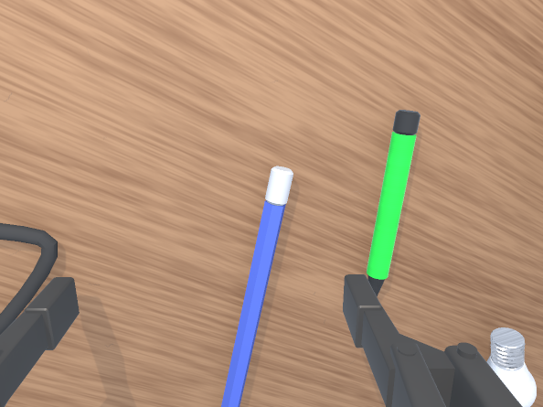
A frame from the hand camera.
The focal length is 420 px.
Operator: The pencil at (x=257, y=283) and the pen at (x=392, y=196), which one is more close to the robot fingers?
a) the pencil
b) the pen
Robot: a) the pencil
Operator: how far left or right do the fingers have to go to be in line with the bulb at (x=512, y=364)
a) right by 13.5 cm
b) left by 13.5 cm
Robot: a) right by 13.5 cm
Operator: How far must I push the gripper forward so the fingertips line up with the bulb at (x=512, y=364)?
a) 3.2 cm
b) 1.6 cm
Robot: a) 3.2 cm
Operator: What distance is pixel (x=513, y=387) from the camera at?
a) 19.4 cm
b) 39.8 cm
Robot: a) 19.4 cm
